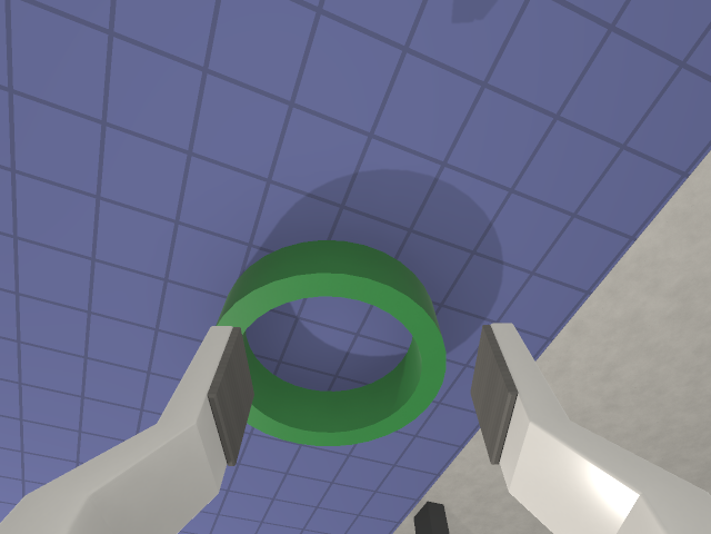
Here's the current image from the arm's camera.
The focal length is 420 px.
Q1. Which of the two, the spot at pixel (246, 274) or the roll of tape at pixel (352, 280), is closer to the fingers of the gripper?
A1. the roll of tape at pixel (352, 280)

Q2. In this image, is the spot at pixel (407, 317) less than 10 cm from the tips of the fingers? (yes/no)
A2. yes

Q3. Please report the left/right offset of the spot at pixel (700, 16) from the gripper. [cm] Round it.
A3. 10 cm to the right

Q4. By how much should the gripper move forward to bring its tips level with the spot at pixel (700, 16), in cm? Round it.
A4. 7 cm

